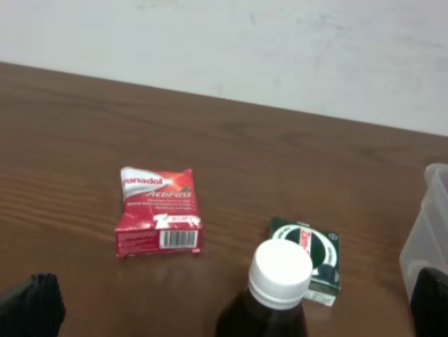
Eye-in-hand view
Prompt: To tow the green Zam-Buk box @ <320, 242> closer to the centre of the photo, which side of it should the rope be tied to, right or left?
Response: left

Prompt: If something struck the green Zam-Buk box @ <320, 242> on its left as seen in the photo, would the green Zam-Buk box @ <320, 242> move toward the middle or the edge of the frame?
Response: the edge

